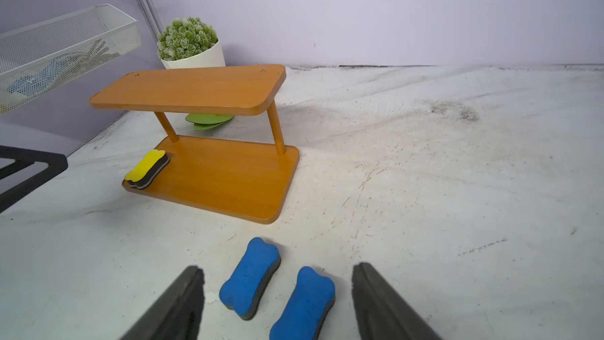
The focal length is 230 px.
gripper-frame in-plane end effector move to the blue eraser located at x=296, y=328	Right by 2 cm, then down by 13 cm
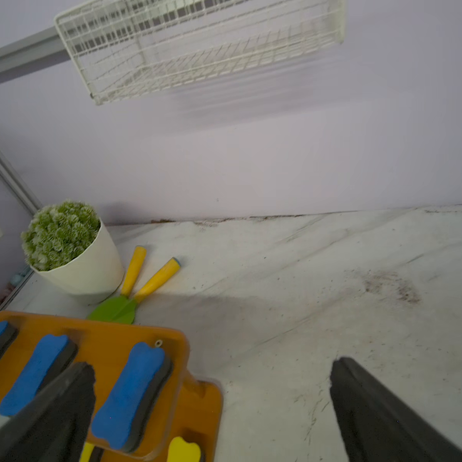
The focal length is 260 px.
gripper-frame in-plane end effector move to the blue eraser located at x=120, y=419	Left by 7 cm, then down by 13 cm
